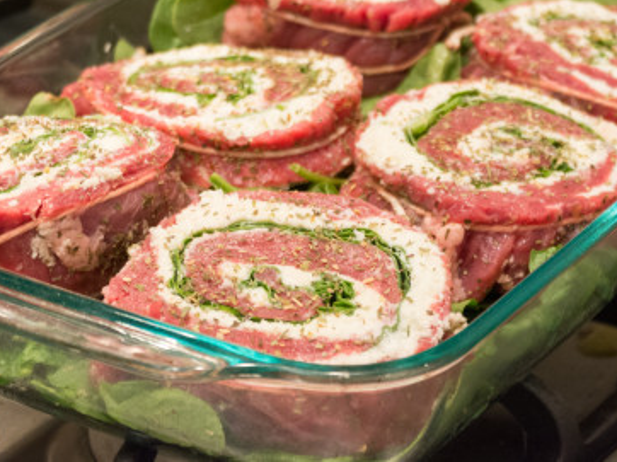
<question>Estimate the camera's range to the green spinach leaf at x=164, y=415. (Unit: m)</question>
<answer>Roughly 0.558 meters</answer>
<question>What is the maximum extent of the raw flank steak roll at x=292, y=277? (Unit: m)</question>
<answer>Roughly 0.091 meters</answer>
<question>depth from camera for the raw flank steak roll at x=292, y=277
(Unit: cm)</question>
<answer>Roughly 58.7 centimeters</answer>
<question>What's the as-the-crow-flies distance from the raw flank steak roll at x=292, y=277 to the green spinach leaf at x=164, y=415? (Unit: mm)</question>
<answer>Roughly 56 millimeters</answer>
